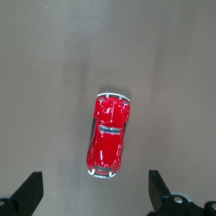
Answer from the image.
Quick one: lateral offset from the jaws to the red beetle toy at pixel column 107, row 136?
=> right: 1.0 cm
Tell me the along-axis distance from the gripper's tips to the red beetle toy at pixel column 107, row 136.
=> 5.6 cm
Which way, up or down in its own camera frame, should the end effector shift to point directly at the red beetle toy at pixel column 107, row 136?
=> up
